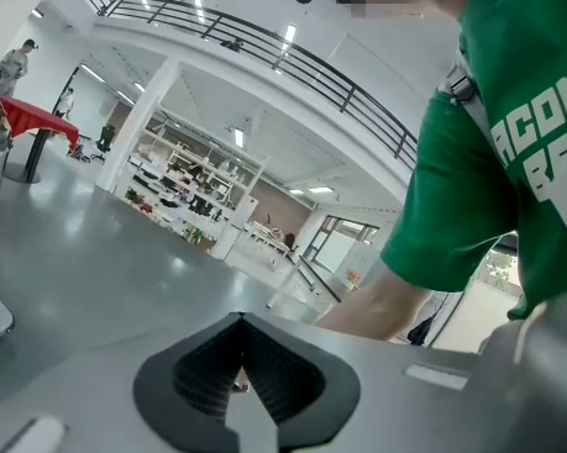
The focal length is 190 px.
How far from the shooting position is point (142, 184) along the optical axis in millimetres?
2506

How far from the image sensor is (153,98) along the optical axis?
1984 millimetres

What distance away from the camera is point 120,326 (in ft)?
2.461

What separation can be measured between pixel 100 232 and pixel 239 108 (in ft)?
11.367

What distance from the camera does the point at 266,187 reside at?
7333 millimetres

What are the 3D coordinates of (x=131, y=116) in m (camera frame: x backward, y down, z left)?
(-1.926, -1.659, 2.155)

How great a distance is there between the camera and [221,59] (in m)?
2.076

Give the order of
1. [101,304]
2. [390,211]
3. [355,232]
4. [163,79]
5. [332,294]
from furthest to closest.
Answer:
1. [355,232]
2. [390,211]
3. [163,79]
4. [332,294]
5. [101,304]

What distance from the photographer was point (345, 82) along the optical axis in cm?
280.6

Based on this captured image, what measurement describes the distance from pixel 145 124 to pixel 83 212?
1685 millimetres

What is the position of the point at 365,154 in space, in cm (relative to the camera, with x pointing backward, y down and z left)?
(-286.1, -111.7, -132.4)

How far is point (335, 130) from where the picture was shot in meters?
2.669

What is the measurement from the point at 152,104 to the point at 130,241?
2.072 meters

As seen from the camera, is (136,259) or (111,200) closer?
(136,259)

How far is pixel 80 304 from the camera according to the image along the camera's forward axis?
25.05 inches

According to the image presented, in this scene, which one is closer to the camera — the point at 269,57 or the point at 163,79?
the point at 163,79

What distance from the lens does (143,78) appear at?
329.6 cm

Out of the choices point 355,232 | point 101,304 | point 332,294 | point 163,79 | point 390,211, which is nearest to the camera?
point 101,304

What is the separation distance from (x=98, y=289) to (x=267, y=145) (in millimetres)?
4746

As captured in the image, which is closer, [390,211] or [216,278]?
[216,278]

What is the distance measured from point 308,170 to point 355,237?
253.7 cm

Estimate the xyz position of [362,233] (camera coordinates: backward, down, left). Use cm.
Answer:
(-560.9, 22.4, -237.5)

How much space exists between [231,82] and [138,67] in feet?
10.821
